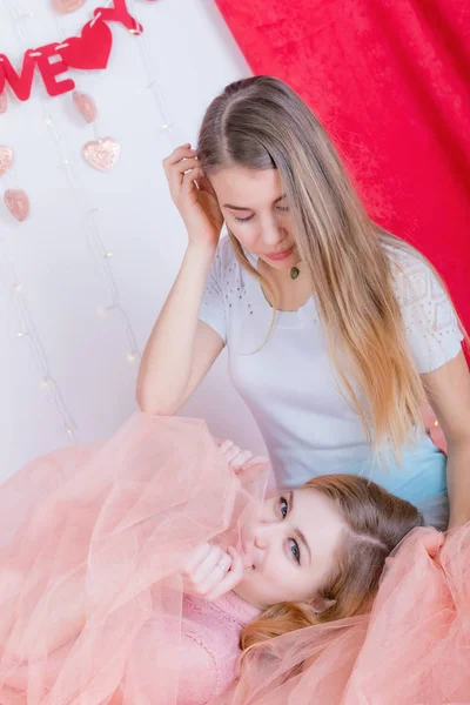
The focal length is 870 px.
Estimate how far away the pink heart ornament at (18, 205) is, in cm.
220.1
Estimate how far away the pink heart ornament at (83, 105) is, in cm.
220.7
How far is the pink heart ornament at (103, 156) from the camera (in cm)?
224.6
